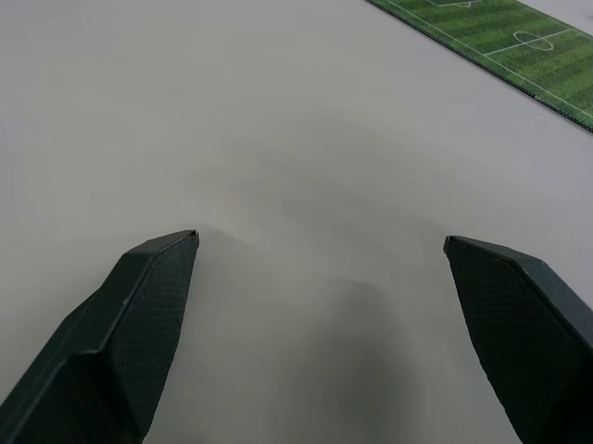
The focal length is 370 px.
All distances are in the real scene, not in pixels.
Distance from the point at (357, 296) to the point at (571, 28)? The distance is about 377 mm.
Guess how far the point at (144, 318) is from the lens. Approximately 66 mm.
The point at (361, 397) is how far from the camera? Around 91 mm.
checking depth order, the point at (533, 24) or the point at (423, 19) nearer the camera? Pretty sure it's the point at (423, 19).
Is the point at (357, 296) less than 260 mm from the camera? yes
